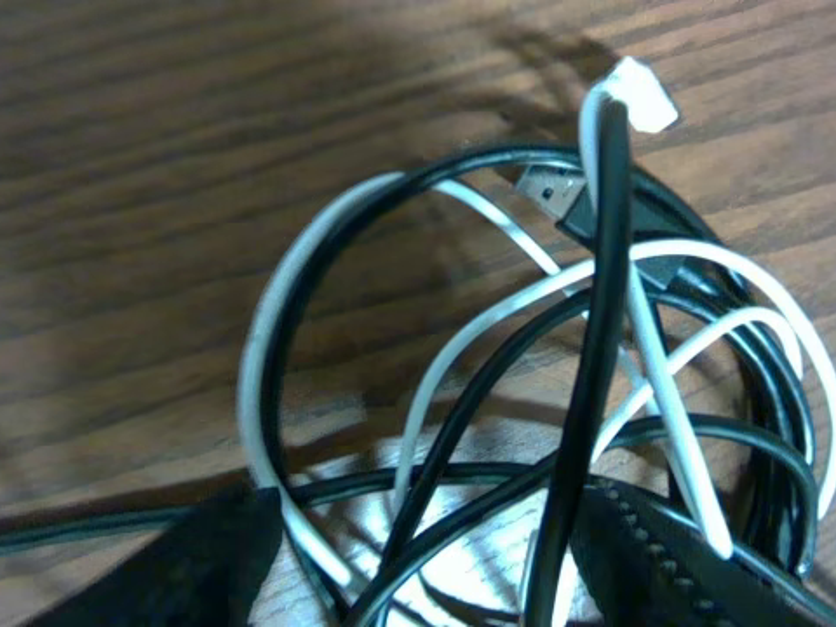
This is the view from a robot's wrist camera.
- If the gripper moves 7.9 cm in the direction it points, is it still short of the black plug at pixel (556, 185), or not? Return JSON.
- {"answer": false}
- Sideways move to line up with the black plug at pixel (556, 185), please. Use cm. Return JSON. Use signs: + is right.
- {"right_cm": 3.0}
- In image space from the wrist cam, does the gripper go up or down toward the black plug at pixel (556, 185)? Return JSON.
- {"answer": "up"}
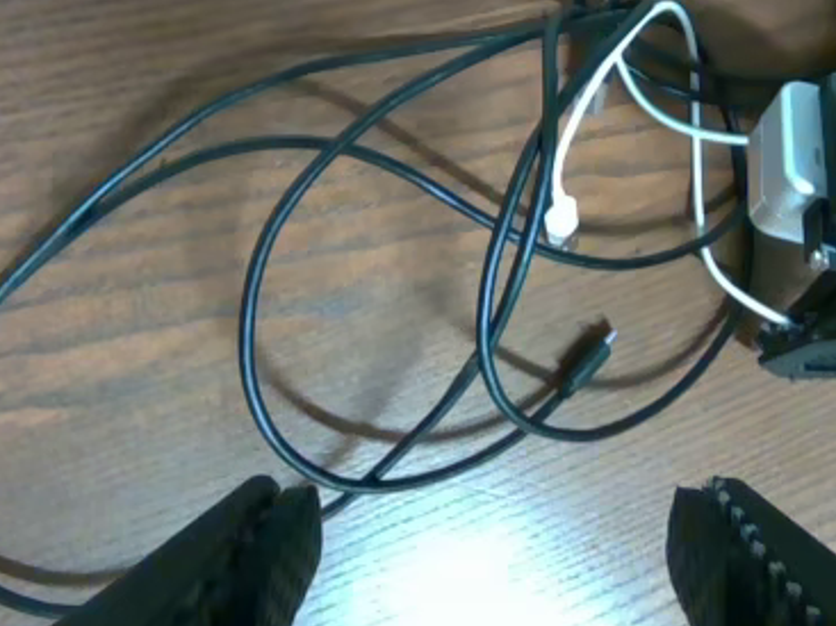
- If the gripper moves 26 cm in the direction it points, is it still short of the small black plug at pixel (588, 349), or not? Return JSON.
- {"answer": false}
- Sideways move to line up with the small black plug at pixel (588, 349), please. Use cm. Return JSON. Positive means right.
- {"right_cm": 3.7}
